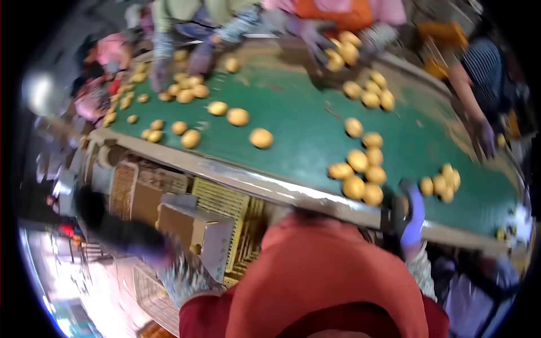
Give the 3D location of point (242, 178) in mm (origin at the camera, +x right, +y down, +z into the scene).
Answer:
(-88, 5, 409)

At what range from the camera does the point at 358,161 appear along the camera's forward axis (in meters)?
0.399

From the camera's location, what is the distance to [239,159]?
48.9 cm

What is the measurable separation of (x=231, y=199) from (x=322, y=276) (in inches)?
28.72

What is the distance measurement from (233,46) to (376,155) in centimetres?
65.6

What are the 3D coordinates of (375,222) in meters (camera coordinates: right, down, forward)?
(0.235, 0.112, 0.365)

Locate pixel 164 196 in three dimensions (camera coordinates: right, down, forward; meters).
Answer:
(-0.639, 0.112, 0.812)

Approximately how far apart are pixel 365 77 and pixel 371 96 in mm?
87

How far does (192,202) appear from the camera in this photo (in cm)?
86.2

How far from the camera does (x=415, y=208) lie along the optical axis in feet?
0.852

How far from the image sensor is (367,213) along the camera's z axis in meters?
0.370

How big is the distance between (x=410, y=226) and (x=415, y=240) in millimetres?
39

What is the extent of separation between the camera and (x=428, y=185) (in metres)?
0.364

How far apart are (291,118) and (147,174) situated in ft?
2.670

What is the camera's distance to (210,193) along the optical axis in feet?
2.911

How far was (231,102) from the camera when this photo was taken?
0.512m

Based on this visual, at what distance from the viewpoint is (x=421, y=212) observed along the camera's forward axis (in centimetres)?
26.0
